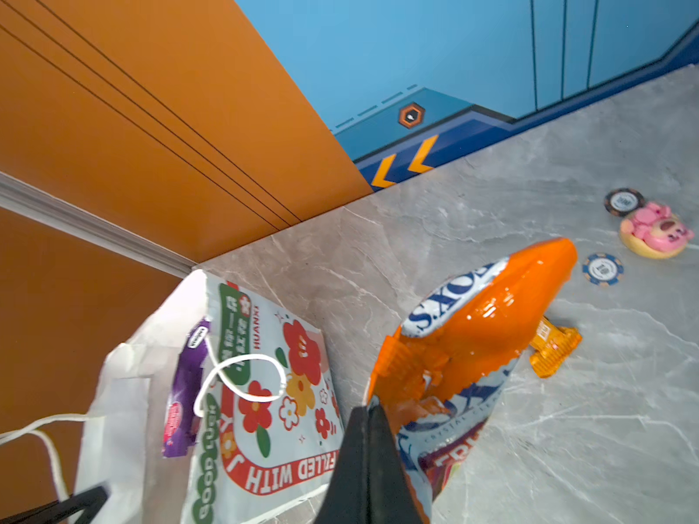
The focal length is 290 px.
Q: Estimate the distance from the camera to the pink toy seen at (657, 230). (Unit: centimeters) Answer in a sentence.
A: The camera sees the pink toy seen at (657, 230) at a depth of 30.9 centimeters.
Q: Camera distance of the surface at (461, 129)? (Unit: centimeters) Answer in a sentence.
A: The camera is separated from the surface at (461, 129) by 50.5 centimeters.
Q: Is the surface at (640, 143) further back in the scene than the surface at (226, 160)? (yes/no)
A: No.
